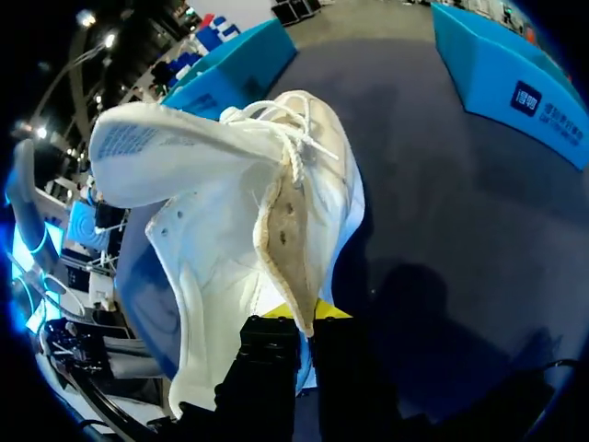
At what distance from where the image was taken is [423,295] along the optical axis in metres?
0.161

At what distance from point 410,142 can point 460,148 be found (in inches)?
2.88

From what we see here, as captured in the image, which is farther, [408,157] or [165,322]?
[165,322]

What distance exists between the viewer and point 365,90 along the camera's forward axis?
0.263m

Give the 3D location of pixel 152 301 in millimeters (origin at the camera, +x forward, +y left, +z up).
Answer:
(324, 368, -178)

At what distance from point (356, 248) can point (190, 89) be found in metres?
0.471

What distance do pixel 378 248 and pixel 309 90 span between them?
1.052 ft

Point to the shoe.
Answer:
(230, 211)

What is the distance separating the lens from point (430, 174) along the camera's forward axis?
0.624ft

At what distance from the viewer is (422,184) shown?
191 mm

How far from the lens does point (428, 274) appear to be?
16.5 cm

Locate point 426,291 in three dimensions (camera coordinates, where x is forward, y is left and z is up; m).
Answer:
(0.161, -0.120, -0.065)

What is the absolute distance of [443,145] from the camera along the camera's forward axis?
19.1 centimetres

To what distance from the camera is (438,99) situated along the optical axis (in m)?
0.208

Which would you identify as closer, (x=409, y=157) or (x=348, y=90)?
(x=409, y=157)

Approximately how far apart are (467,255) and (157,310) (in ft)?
1.813

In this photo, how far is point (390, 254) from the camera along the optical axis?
18.6cm
